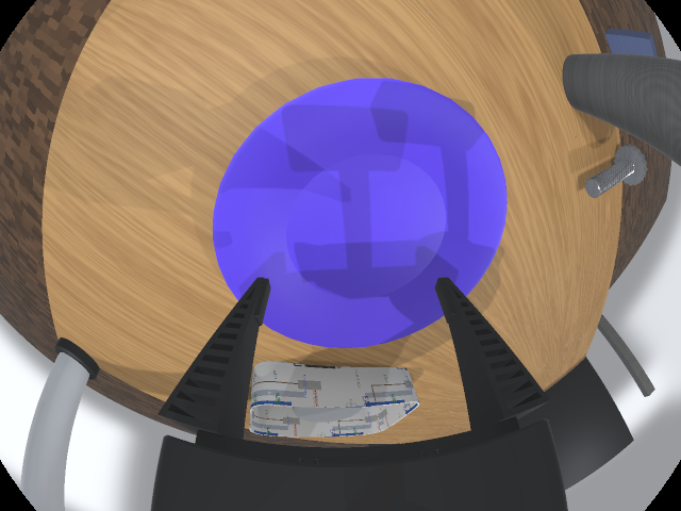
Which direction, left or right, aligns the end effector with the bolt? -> right
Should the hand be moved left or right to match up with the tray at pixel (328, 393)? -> left
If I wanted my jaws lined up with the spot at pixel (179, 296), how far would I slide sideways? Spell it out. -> left fourteen centimetres
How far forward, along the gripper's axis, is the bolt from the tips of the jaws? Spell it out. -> six centimetres
